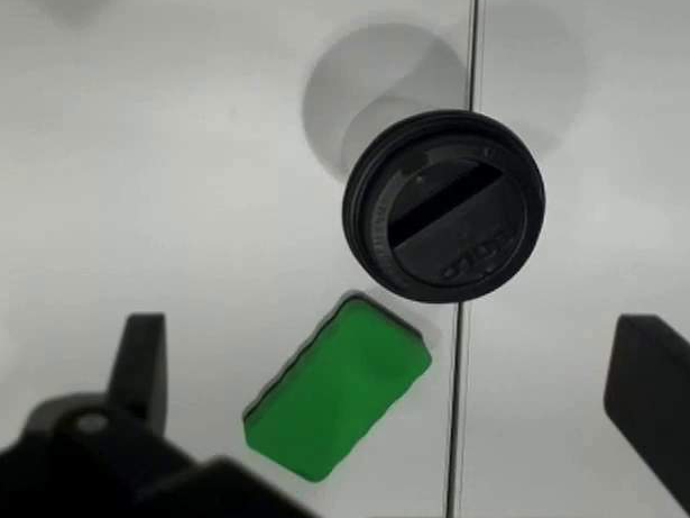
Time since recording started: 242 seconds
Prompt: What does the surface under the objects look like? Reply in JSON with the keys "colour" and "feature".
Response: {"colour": "whitish grey", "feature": "a thin dark seam running across it"}

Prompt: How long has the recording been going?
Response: The recording has been going for 242 seconds.

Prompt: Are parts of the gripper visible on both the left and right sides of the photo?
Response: Yes, dark gripper parts show on both sides.

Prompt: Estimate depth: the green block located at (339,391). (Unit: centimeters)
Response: 44.3cm

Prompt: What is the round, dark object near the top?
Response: A black plastic cup lid

